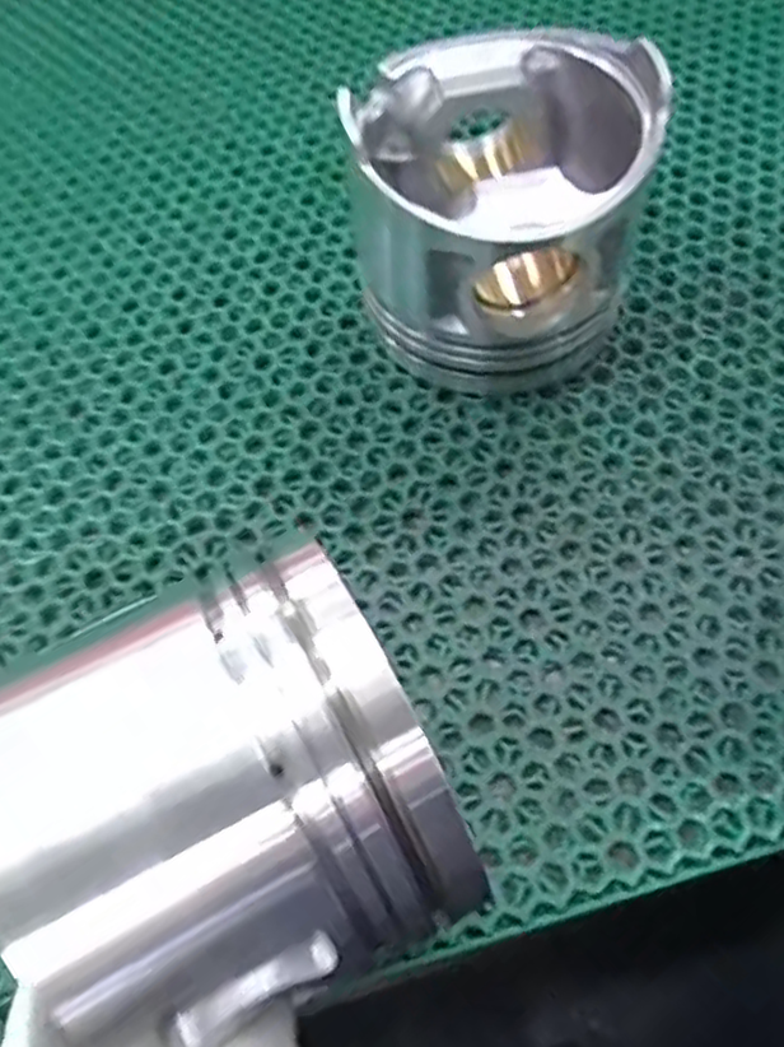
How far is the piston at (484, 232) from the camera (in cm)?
33.0
